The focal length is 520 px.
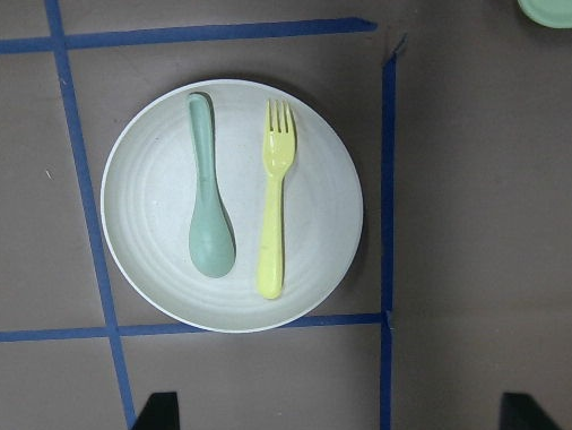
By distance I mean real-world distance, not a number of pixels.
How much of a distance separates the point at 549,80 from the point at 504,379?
0.26 m

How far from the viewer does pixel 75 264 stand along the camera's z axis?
1.444 ft

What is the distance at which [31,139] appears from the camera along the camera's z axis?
16.09 inches

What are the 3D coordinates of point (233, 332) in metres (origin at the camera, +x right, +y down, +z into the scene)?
(-0.044, 0.099, 0.437)

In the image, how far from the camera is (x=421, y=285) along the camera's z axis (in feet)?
1.47

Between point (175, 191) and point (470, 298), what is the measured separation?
266 millimetres

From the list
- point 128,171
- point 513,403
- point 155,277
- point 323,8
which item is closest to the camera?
point 513,403

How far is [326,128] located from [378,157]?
4.9 centimetres

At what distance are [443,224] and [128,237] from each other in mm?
258

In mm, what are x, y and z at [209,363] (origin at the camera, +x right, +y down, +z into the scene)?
(-69, 135, 470)

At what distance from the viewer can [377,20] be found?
38.5 centimetres

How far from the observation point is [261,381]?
475 mm

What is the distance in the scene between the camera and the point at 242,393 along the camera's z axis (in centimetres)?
47.8

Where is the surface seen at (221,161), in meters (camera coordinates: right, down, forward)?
(-0.051, -0.042, 0.415)

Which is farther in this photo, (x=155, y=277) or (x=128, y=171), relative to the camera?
(x=155, y=277)

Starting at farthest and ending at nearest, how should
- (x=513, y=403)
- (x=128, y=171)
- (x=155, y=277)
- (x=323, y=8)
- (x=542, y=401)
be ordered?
(x=542, y=401) → (x=155, y=277) → (x=128, y=171) → (x=323, y=8) → (x=513, y=403)

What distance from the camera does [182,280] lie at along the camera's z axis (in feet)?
1.45

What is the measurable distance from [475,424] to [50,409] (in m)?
0.40

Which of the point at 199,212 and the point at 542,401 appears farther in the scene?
the point at 542,401

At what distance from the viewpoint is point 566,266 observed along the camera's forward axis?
442 mm

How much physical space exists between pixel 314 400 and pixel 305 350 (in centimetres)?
5.4

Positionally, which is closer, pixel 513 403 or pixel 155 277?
pixel 513 403

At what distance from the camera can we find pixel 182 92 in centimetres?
38.7
